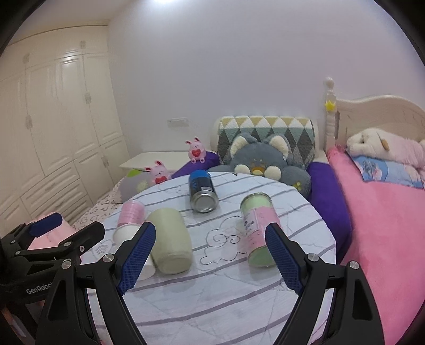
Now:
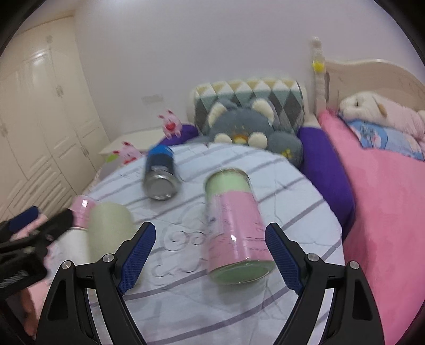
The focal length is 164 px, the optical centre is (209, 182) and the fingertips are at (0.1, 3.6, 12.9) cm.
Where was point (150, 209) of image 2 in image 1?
[193, 218]
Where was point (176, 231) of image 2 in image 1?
[218, 234]
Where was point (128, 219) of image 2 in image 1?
[183, 223]
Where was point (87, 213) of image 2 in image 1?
[138, 215]
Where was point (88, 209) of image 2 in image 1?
[138, 211]
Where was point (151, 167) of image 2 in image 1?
[199, 186]
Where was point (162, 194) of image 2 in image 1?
[206, 208]
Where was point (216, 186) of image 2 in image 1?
[251, 203]
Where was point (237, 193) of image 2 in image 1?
[266, 208]
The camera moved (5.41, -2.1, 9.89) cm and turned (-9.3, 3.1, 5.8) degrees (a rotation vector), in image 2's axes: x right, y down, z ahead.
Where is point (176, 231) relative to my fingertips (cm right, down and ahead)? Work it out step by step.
Same point in image 1: (218, 234)
Lens distortion: small
With the camera's turn undone = (218, 234) rotated by (9.3, -3.1, -5.8) degrees = (213, 205)
Parallax in x = 213 - 176 = 37 px
Pixels from centre = 213 - 209 = 4 px
Depth = (focal length × move right - pixels from centre × move ahead) / parallax = (164 × 5.41 - 4 × 9.89) / 37 = (887.24 - 39.56) / 37 = 847.68 / 37 = 22.9 cm
Right of the camera ≈ -4.8 cm
Down from the camera ≈ 7.2 cm
Offset = (right, down, depth) - fingertips = (-4.8, 7.2, 22.9) - (0.1, 3.6, 12.9) = (-4.9, 3.6, 10.0) cm
Between the fingers? no
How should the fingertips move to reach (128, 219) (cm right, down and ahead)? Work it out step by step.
Same point in image 1: (183, 223)
Lens distortion: too large to triangulate
Depth ≈ 20.6 cm
Right of the camera ≈ -11.3 cm
Down from the camera ≈ 5.2 cm
Offset = (right, down, depth) - fingertips = (-11.3, 5.2, 20.6) - (0.1, 3.6, 12.9) = (-11.4, 1.6, 7.7) cm
Between the fingers? no
